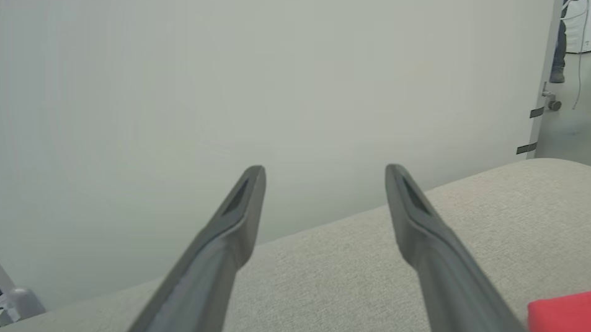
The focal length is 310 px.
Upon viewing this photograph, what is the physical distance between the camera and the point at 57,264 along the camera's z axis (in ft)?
1.943

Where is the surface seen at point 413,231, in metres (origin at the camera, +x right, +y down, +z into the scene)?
(0.031, 0.017, 0.078)

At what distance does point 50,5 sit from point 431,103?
656mm

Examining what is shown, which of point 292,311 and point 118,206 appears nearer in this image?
point 292,311

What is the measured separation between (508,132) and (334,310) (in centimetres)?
63.8

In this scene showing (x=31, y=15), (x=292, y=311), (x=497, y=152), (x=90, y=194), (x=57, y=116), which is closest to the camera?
(x=292, y=311)

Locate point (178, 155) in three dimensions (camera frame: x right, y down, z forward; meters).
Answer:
(-0.205, -0.020, 0.543)

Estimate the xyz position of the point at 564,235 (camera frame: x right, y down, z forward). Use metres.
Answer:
(0.323, 0.085, 0.337)

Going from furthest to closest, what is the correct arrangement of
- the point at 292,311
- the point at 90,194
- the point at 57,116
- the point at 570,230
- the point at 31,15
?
1. the point at 90,194
2. the point at 57,116
3. the point at 31,15
4. the point at 570,230
5. the point at 292,311

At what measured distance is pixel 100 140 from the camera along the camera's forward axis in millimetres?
509

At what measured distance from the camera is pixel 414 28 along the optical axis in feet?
1.727

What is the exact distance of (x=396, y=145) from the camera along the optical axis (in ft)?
2.046

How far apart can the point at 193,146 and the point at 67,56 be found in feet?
0.735

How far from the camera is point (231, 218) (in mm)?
81

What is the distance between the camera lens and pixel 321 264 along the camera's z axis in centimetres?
36.3

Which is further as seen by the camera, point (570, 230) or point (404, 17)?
point (404, 17)

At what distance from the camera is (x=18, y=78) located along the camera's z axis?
0.449 m

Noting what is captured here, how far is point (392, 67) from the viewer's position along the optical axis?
0.549 meters

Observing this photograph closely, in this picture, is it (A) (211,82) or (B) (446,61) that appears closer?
(A) (211,82)

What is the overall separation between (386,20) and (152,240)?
604 mm

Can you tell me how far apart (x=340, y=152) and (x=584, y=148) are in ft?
4.184

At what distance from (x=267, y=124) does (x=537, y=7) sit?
593mm

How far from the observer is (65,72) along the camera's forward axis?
457 millimetres
